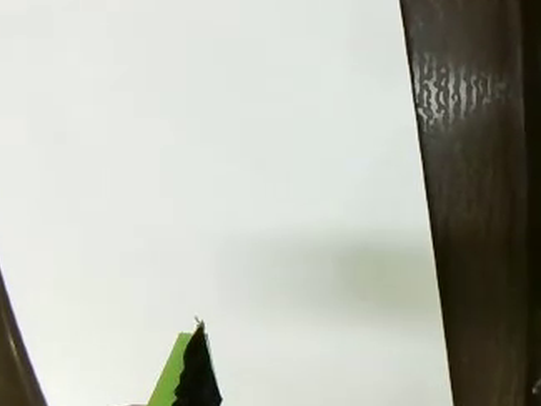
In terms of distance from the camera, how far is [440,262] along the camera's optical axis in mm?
187

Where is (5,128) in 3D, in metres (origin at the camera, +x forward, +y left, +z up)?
(0.253, 0.120, 0.031)

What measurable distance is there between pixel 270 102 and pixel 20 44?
4.73 inches

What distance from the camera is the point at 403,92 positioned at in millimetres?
177

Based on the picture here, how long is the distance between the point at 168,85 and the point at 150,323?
0.327 feet

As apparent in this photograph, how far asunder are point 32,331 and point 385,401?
17.8cm

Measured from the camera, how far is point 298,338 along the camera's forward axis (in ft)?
0.72

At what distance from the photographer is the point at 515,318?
7.14 inches

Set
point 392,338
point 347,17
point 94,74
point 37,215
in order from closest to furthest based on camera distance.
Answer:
point 347,17 → point 392,338 → point 94,74 → point 37,215

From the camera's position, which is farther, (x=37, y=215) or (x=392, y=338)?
(x=37, y=215)

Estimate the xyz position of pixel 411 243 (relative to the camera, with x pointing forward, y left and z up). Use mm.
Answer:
(189, -45, -13)

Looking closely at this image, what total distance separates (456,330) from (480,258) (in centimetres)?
2.8

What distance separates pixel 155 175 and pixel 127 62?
4.3cm

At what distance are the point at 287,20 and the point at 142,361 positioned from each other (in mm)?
159

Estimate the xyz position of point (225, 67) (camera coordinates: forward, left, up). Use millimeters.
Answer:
(200, 16, 45)

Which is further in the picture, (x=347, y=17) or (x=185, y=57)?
(x=185, y=57)

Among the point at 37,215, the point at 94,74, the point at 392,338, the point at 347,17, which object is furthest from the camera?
the point at 37,215

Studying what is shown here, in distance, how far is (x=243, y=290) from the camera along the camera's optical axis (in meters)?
0.22

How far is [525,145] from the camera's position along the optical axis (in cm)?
16.5

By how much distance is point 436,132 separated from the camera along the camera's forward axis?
17.6cm

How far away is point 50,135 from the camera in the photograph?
24.2 centimetres

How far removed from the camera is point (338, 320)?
0.685 feet
